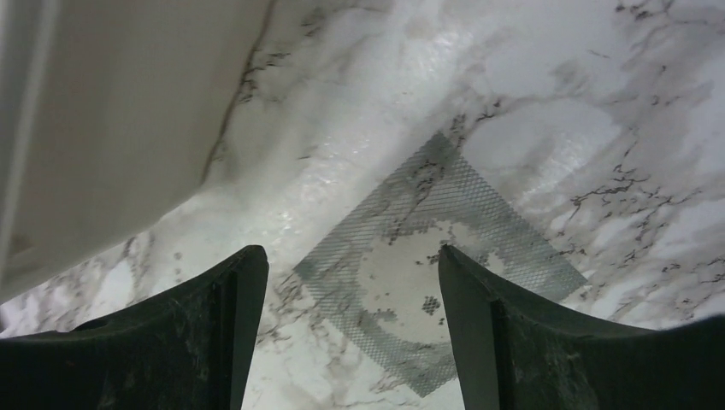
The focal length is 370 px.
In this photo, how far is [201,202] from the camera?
0.242 m

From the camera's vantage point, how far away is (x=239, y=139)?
225 mm

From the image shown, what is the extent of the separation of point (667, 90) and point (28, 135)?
0.243 meters

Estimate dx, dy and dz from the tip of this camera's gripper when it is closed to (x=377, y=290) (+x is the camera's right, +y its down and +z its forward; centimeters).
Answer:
(1.3, 3.3, 8.1)

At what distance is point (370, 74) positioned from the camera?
7.84 inches

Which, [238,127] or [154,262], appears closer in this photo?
[238,127]

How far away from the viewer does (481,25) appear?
0.597 ft

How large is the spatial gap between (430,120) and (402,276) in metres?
0.092

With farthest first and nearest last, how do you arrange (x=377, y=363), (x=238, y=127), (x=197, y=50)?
(x=377, y=363), (x=238, y=127), (x=197, y=50)

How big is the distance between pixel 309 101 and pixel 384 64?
46 millimetres

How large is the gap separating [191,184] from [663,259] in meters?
0.264

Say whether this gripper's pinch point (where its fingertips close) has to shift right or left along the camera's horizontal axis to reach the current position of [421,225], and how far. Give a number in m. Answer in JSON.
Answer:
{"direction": "right", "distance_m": 0.038}

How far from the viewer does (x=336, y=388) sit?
0.256 metres

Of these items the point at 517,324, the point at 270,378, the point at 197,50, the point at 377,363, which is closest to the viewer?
the point at 517,324

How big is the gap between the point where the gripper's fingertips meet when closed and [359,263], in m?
0.081

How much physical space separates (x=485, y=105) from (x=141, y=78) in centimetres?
15.4

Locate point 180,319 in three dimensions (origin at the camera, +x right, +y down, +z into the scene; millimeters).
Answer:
(-41, 25, 81)

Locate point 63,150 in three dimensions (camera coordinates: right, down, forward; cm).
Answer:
(-8.9, -1.7, 10.8)

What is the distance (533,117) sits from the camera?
18.7cm

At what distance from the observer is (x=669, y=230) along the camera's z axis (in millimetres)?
187

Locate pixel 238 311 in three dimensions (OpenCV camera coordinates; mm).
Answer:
(-40, 33, 117)

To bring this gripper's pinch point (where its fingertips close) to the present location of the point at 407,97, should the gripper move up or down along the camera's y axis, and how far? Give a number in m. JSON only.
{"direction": "up", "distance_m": 0.077}

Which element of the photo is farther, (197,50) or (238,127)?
(238,127)

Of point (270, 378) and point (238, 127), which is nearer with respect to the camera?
point (238, 127)

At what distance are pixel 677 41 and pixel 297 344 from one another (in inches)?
10.55

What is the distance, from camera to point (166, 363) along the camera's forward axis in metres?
0.075

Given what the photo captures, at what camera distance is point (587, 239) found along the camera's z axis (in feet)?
0.645
